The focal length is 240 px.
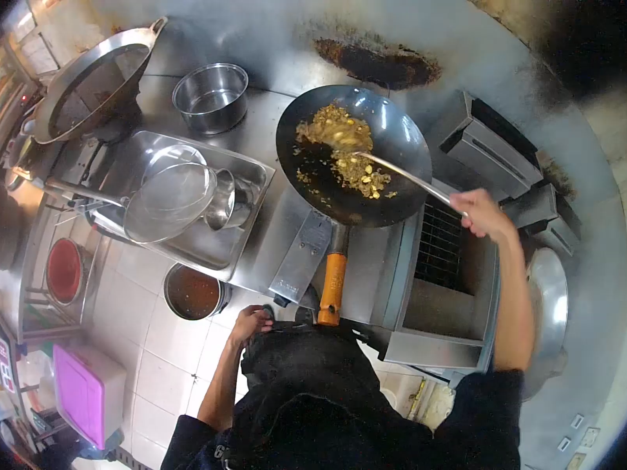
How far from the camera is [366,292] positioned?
2.344 ft

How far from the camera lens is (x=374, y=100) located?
58.2cm

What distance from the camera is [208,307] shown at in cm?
100.1

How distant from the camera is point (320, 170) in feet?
1.924

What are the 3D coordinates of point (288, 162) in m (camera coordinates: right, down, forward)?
(-0.057, -0.165, 0.528)

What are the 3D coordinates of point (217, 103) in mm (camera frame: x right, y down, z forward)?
(-345, -478, 731)

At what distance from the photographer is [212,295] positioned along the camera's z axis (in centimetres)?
102.7

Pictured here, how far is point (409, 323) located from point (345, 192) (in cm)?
55.9

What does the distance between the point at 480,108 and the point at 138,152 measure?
1.066m

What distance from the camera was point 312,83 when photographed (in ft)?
2.318

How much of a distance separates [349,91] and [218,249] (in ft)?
1.875

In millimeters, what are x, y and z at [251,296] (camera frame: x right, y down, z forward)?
(-399, 399, 1484)

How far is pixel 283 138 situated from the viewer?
51.2 centimetres

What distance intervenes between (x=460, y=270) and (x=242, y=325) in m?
0.879

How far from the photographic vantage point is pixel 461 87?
0.496 m

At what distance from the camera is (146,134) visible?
63.8cm
